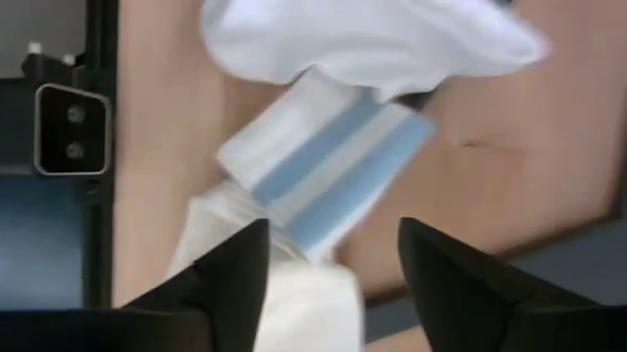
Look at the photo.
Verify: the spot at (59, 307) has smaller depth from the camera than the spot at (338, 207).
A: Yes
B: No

B

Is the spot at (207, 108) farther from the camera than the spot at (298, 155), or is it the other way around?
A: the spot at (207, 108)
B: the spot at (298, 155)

A

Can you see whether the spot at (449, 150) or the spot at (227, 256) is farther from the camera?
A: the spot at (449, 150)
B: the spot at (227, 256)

A

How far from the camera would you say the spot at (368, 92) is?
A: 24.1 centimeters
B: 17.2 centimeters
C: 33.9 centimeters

B

